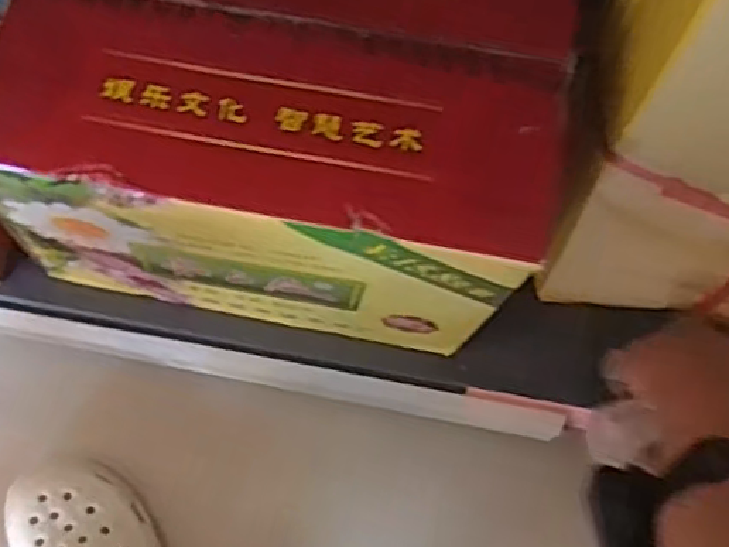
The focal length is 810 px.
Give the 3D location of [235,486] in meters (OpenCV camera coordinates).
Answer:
(-0.112, 0.184, 0.706)

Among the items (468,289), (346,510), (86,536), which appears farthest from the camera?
(346,510)

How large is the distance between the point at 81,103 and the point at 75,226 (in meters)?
0.092

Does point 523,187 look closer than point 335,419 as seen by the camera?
Yes

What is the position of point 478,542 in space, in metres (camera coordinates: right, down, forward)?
(0.092, 0.221, 0.698)

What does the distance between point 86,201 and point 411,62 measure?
0.195 m

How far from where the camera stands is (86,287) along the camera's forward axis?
0.599m

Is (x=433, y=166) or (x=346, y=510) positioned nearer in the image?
(x=433, y=166)

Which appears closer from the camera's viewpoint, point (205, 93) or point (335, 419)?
point (205, 93)

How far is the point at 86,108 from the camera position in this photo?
1.378ft

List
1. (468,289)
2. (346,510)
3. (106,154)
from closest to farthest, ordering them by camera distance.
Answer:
(106,154) < (468,289) < (346,510)

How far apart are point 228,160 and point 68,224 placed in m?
0.124

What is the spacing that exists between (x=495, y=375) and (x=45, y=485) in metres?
0.381

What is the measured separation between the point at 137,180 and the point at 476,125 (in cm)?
18.1

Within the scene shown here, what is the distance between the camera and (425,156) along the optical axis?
43.7 cm

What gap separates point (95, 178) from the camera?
0.410 m

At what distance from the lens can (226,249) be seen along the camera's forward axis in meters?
0.462

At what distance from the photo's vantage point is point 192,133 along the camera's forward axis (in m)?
0.427

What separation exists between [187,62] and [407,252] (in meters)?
0.161

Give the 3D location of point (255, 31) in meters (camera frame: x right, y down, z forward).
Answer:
(-0.061, -0.136, 0.446)

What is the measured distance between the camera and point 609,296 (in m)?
0.590

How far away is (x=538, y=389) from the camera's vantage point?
70.2 centimetres

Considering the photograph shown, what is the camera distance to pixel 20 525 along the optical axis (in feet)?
2.035
